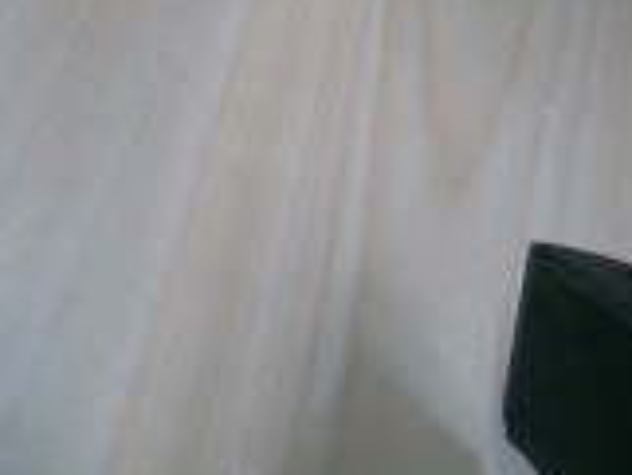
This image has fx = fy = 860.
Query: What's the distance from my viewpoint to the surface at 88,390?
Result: In camera coordinates, the surface at 88,390 has a depth of 10.6 centimetres.
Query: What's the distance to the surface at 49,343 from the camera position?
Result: From the lens, the surface at 49,343 is about 10.7 centimetres away.
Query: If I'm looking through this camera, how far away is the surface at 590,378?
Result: Measured from the camera, the surface at 590,378 is 9.0 centimetres away.
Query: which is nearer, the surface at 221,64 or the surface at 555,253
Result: Looking at the surface at 221,64 and the surface at 555,253, what sits nearer the lens is the surface at 555,253.
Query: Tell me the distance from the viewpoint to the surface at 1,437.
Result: The surface at 1,437 has a depth from the camera of 10.0 centimetres.
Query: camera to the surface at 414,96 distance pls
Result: The depth of the surface at 414,96 is 14.5 centimetres.
